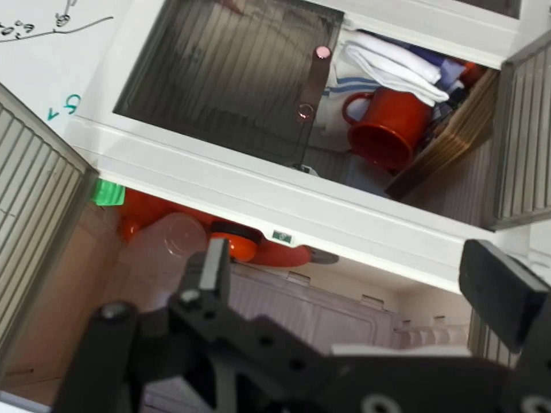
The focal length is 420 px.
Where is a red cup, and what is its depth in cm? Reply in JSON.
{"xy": [384, 135], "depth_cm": 55.3}
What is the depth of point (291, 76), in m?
0.458
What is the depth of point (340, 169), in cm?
74.6
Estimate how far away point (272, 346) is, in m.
0.090
